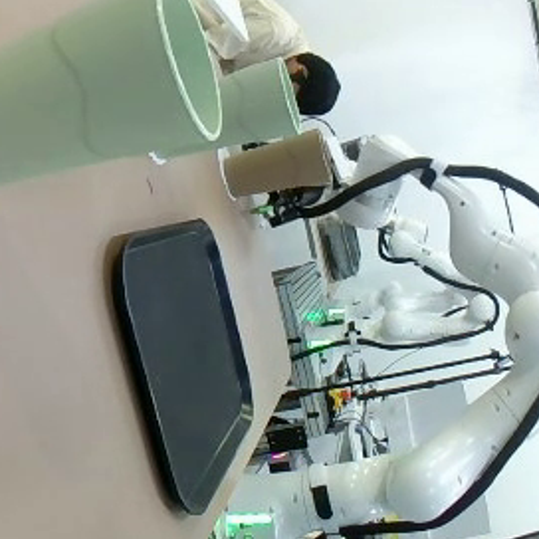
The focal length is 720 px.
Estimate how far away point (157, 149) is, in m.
0.323
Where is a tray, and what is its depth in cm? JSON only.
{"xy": [185, 363], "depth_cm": 75.9}
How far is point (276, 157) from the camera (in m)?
1.195
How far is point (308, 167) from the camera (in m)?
1.185
